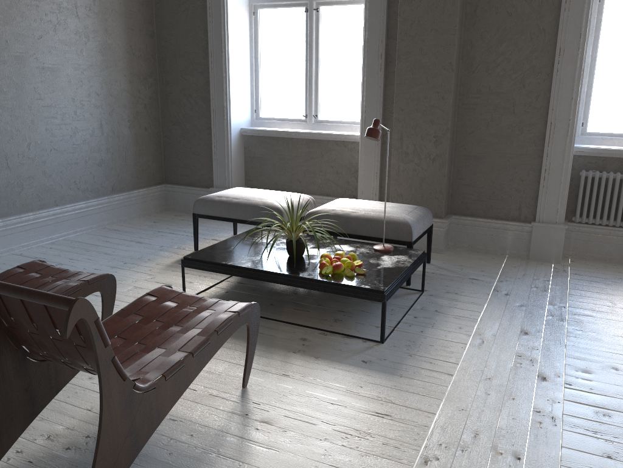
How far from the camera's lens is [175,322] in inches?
88.6

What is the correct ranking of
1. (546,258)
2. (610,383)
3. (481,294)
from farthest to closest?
1. (546,258)
2. (481,294)
3. (610,383)

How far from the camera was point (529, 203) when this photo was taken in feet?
14.1

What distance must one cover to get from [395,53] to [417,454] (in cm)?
339

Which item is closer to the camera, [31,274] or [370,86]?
[31,274]

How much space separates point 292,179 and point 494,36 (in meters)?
2.27

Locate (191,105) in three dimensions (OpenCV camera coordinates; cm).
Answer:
(-144, -129, 539)

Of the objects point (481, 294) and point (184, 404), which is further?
point (481, 294)

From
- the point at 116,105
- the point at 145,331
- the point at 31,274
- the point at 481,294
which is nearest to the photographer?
the point at 145,331

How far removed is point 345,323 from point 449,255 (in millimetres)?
1650

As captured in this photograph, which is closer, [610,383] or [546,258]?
[610,383]

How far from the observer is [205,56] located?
17.1 feet

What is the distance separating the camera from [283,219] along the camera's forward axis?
3.24 meters

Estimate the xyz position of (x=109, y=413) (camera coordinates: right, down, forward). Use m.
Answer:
(-0.69, 0.55, 1.66)

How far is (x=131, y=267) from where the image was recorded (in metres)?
3.97

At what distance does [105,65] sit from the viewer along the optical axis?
486cm

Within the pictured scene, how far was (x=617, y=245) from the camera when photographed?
170 inches

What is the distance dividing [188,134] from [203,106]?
13.9 inches

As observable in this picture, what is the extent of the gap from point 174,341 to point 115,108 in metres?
3.61

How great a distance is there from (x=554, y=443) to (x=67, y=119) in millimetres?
4360

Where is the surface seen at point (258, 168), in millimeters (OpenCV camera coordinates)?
(-781, -668, 5503)

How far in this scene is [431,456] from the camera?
1972mm

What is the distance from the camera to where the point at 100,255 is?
4.24 meters
